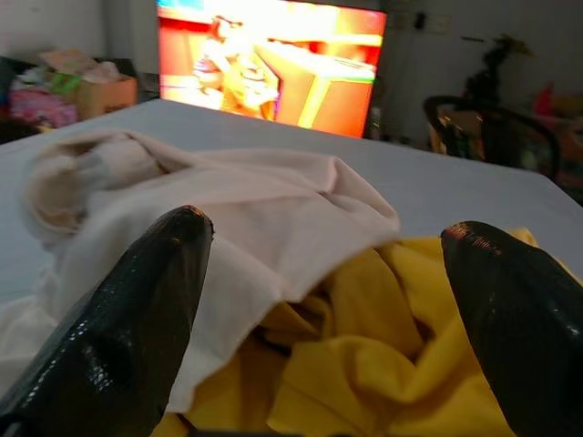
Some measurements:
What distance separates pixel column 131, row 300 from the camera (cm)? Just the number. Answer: 6.4
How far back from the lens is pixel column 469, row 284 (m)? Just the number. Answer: 0.088
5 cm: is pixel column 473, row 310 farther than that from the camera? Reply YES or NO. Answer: YES.
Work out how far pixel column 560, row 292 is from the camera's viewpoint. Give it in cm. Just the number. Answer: 6.6
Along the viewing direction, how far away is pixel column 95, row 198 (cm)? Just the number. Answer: 20.1
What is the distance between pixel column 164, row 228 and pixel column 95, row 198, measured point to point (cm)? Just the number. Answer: 14.0
